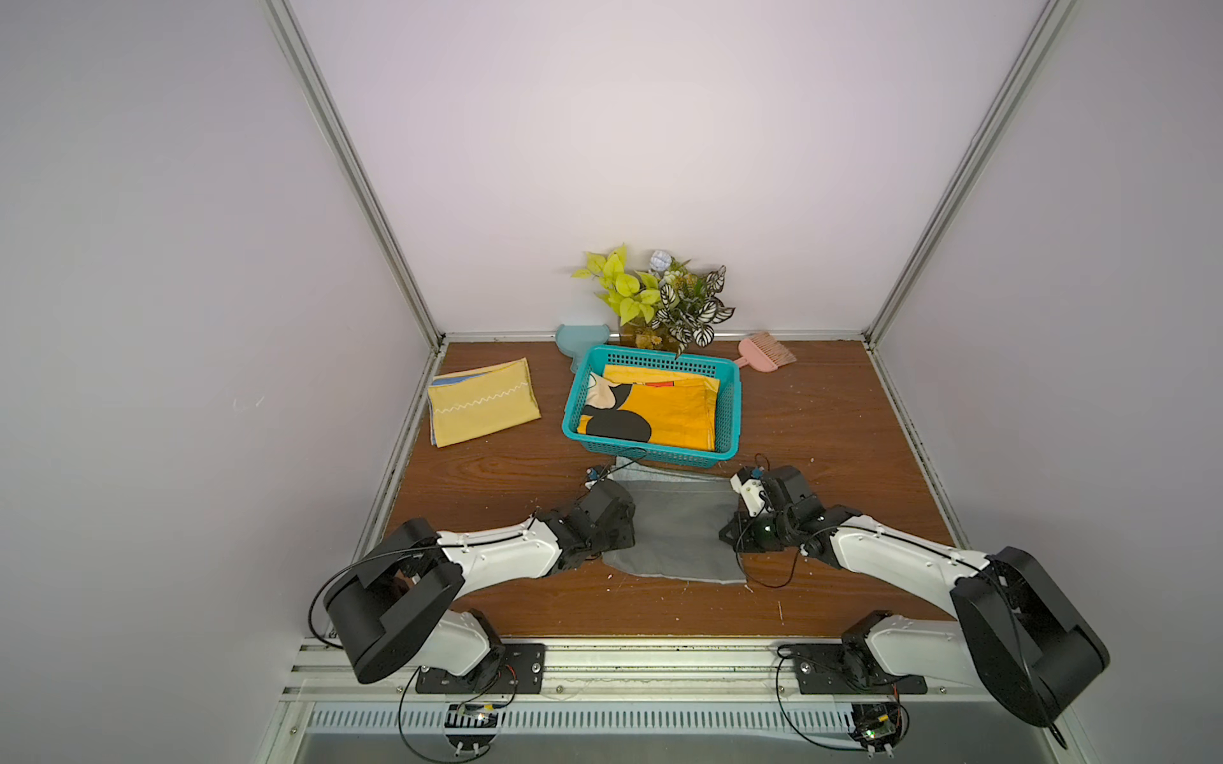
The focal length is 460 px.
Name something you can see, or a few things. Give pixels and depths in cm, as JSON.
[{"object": "mustard zigzag pillowcase", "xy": [498, 396], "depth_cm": 110.0}, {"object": "teal dustpan", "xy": [574, 340], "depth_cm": 122.2}, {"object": "artificial green plant", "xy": [669, 305], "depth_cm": 94.3}, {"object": "aluminium front rail", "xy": [755, 668], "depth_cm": 76.4}]
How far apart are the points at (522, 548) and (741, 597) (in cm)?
45.6
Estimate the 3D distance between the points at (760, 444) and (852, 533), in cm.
43.8
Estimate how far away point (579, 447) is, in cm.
99.1
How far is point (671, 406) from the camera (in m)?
1.028
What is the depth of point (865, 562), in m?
0.581
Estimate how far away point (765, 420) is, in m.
1.070
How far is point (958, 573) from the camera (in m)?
0.470
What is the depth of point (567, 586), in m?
0.839
